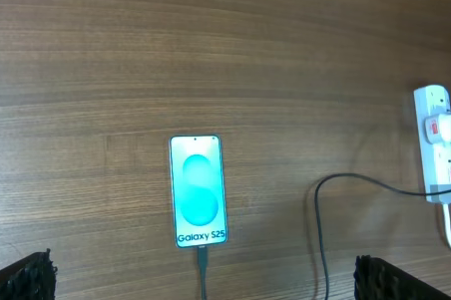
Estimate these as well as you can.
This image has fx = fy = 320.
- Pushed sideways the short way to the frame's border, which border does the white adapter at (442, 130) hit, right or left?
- right
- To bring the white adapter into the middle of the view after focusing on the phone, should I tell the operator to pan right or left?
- right
